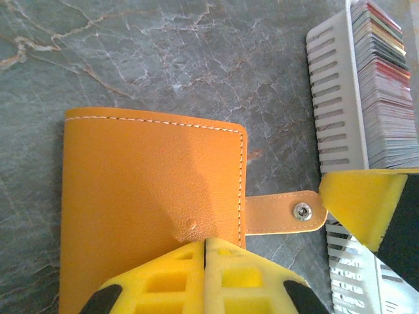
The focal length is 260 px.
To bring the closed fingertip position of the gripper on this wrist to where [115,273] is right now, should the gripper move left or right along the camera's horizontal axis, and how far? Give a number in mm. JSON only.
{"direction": "left", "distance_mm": 31}

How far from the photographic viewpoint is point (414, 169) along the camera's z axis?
0.347 ft

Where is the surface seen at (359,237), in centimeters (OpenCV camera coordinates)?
(6.5, 3.4, 10.9)

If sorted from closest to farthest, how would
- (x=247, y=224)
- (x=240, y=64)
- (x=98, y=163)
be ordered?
(x=98, y=163), (x=247, y=224), (x=240, y=64)

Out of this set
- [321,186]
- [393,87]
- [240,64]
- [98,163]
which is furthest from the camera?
[393,87]

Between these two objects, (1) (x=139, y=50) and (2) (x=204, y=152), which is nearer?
(2) (x=204, y=152)

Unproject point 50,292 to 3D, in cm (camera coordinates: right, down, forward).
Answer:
(-5.6, 4.9, 9.2)

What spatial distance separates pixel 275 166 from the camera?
7.14 inches

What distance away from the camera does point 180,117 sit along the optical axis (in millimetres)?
92

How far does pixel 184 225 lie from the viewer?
9.0 centimetres

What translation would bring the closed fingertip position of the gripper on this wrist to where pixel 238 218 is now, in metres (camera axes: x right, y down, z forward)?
(0.011, -0.011, 0.008)

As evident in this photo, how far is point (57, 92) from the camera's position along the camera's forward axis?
0.10m

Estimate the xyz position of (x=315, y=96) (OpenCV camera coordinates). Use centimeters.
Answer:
(9.3, -5.2, 22.0)

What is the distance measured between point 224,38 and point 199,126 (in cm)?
9.4

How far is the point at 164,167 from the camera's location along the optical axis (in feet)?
0.29

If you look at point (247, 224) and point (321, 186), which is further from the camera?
point (321, 186)

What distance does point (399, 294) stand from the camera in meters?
0.17

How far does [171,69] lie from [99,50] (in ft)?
0.12

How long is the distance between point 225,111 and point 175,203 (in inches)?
3.29

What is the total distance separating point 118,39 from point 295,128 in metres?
0.14

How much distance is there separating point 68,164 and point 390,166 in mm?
200

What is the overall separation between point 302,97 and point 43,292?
0.21m

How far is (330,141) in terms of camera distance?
207mm

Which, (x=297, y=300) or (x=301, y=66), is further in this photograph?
(x=301, y=66)

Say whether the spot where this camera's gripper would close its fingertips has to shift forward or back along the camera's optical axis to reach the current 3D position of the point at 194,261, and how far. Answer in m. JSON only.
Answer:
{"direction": "back", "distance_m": 0.020}

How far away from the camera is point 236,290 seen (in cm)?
5.9

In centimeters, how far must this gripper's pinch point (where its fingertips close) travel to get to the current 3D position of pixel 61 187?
6.1
